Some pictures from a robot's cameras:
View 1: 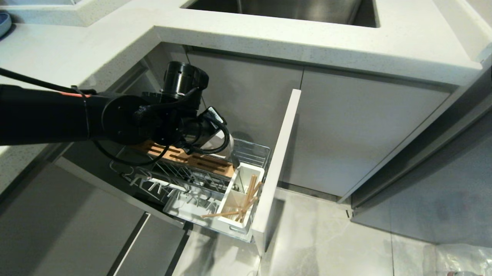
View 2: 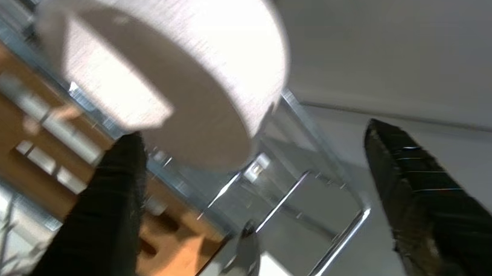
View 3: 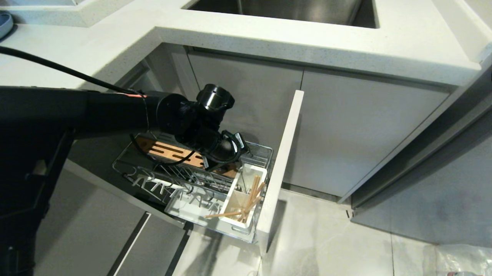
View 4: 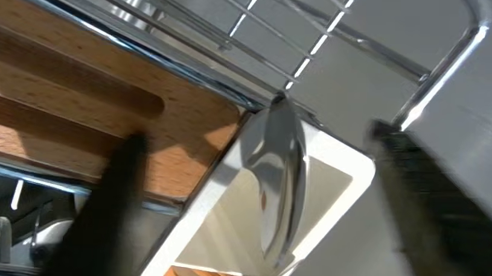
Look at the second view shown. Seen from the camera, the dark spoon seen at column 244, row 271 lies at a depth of 8 inches.
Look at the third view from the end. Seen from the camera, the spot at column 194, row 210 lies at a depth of 8 inches.
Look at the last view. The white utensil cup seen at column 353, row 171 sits 6 inches from the camera.
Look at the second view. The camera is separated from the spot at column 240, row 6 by 6 inches.
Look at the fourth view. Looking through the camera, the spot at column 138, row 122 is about 5 inches away.
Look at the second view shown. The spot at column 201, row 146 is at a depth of 7 inches.
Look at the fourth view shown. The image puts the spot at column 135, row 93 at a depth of 4 inches.
